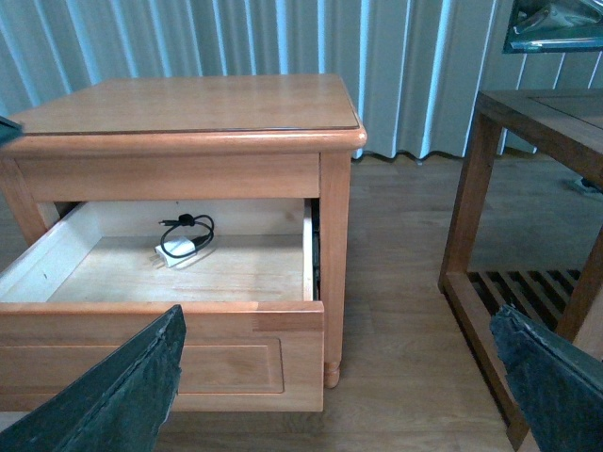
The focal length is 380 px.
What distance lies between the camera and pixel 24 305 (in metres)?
0.324

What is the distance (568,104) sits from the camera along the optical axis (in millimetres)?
591

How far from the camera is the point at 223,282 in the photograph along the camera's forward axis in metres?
0.505

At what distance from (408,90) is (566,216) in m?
0.724

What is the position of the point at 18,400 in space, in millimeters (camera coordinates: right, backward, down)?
(-291, -380, 174)

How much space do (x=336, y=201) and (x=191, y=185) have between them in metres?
0.183

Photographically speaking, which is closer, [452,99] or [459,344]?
[459,344]

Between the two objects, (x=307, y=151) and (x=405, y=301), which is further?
(x=405, y=301)

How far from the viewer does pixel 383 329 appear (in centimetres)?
81.5

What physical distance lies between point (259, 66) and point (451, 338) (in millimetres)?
1157

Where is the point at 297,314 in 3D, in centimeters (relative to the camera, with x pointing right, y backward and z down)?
(-0.4, -31.1, 7.0)

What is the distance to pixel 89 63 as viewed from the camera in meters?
1.362

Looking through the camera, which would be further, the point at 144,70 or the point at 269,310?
the point at 144,70

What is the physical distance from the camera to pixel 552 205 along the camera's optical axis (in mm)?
1254

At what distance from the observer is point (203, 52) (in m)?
1.383

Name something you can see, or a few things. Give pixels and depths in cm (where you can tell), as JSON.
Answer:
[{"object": "charger", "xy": [180, 249], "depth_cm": 55.7}, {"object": "dark wooden table", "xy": [528, 123], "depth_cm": 53.8}, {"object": "drawer", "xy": [142, 321]}]

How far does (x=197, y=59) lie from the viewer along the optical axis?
1380 millimetres

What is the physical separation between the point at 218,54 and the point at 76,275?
1120 mm
